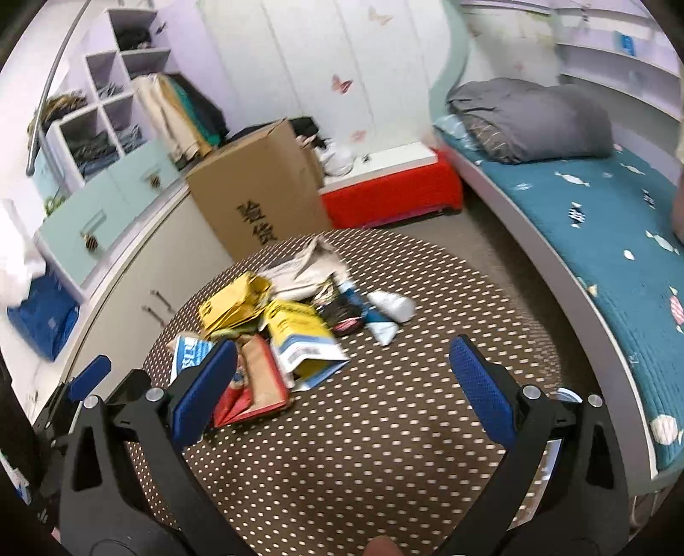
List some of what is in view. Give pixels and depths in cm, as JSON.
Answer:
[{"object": "tall cardboard box", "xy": [261, 187], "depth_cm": 99.4}, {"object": "yellow box", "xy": [234, 304], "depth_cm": 27.9}, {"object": "red packet", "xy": [252, 385], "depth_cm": 22.2}, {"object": "yellow-and-blue carton", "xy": [304, 342], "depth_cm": 24.1}, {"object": "blue-and-white carton", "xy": [191, 349], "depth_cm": 25.8}, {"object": "red-and-white chest", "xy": [393, 187], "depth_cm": 137.8}]

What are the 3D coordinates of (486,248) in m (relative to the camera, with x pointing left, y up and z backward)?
(-0.738, 0.078, -1.224)

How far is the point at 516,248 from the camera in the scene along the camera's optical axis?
1.150 metres

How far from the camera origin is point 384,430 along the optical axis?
19.4cm

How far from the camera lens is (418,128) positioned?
148.5cm

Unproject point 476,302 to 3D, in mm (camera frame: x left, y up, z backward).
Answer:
(-143, -41, -258)

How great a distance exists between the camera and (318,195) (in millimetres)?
1318

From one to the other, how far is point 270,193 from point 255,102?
0.811 m

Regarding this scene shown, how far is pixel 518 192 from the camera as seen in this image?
0.811 meters

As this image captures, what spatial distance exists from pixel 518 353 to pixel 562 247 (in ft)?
2.036

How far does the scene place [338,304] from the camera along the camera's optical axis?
0.300 metres

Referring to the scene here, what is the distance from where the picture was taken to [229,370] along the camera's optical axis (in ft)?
0.314

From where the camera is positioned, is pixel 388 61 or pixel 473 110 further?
pixel 388 61

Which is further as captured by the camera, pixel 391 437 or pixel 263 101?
pixel 263 101

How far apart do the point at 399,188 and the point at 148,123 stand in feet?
4.444

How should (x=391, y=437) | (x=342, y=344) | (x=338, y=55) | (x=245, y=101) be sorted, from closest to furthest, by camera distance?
(x=391, y=437) < (x=342, y=344) < (x=338, y=55) < (x=245, y=101)

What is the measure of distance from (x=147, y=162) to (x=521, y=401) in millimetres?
1263

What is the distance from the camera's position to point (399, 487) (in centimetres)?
15.1
